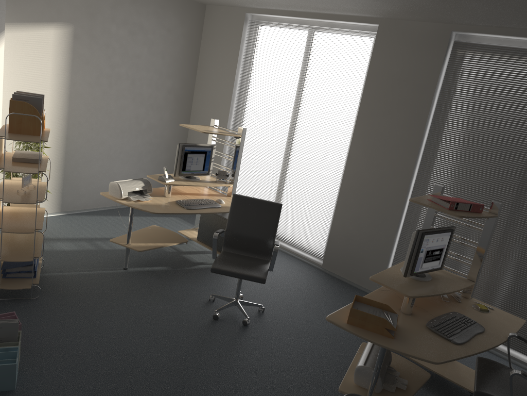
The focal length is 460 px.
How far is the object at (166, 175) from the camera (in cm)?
497.4
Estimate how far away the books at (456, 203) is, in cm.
357.4
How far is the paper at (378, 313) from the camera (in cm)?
304.3
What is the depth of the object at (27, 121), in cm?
378.0
